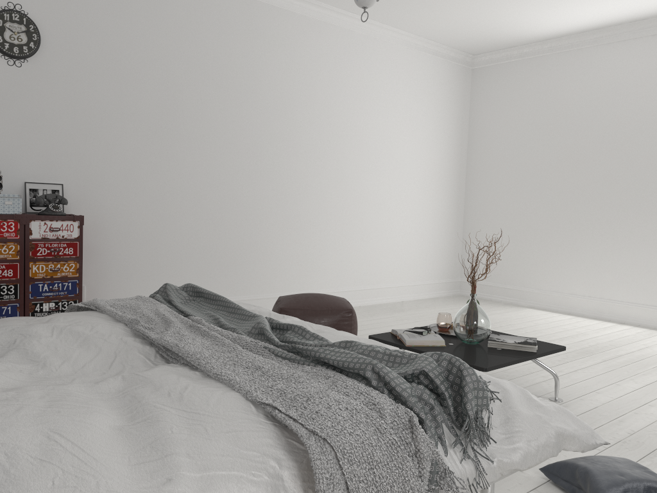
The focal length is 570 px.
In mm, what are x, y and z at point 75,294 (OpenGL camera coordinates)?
(-1787, -338, -4017)

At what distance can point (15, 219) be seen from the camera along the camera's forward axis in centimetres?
374

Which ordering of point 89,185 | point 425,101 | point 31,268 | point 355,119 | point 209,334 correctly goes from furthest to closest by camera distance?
point 425,101, point 355,119, point 89,185, point 31,268, point 209,334

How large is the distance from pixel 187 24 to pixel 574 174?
4292mm

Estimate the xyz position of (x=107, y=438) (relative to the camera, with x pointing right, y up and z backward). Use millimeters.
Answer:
(-484, -421, -1247)

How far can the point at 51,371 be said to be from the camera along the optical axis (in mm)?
1763

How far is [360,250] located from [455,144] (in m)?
2.03

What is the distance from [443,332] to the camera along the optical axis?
3.52 m

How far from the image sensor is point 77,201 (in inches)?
167

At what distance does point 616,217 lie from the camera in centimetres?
591

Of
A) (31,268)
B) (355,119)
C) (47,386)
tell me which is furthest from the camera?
(355,119)

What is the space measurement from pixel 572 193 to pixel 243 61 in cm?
379

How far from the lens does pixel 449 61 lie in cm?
694

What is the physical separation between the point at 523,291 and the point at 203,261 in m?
3.84

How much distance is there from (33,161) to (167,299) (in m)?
1.93

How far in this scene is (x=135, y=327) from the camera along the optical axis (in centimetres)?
222

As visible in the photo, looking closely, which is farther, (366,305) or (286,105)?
(366,305)

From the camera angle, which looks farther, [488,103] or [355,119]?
[488,103]

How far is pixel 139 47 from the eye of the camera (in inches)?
176

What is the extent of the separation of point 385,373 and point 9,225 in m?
3.15

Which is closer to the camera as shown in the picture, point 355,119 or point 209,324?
point 209,324

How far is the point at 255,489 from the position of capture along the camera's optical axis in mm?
1170

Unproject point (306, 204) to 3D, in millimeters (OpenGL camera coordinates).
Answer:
(-220, 418, -5660)
